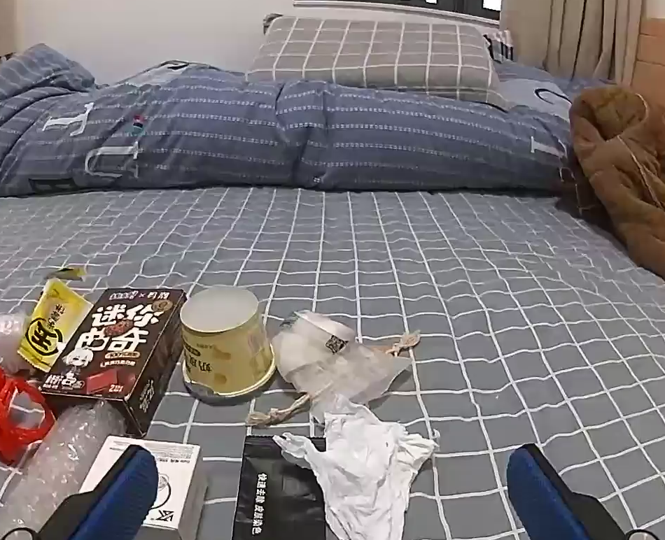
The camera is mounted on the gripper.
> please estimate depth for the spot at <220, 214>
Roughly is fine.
around 0.75 m
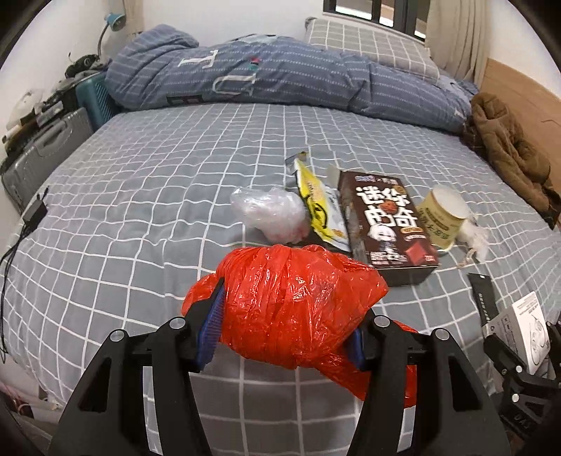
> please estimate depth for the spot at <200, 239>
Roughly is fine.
around 0.24 m
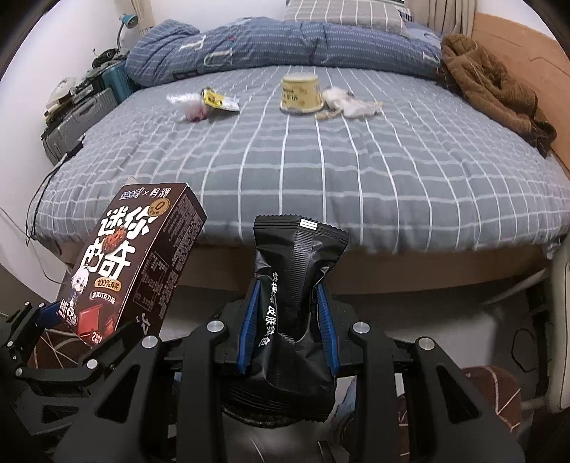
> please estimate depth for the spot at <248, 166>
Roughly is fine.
around 0.26 m
